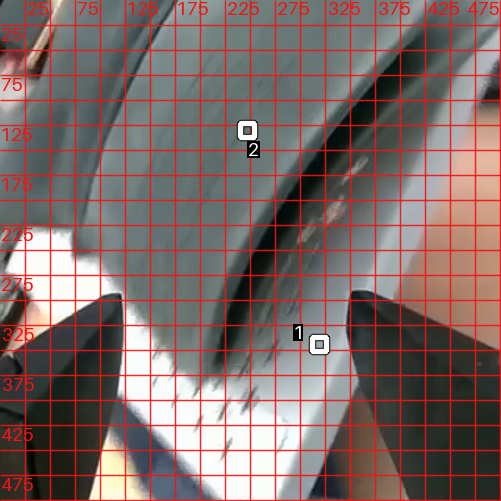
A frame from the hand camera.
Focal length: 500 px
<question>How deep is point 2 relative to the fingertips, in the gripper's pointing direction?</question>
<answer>44 millimeters.</answer>
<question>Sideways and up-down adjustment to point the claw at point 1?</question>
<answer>Right: 27 millimeters, then down: 24 millimeters.</answer>
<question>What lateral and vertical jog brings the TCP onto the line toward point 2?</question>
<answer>Right: 7 millimeters, then up: 32 millimeters.</answer>
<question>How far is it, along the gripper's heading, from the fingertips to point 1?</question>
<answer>23 millimeters.</answer>
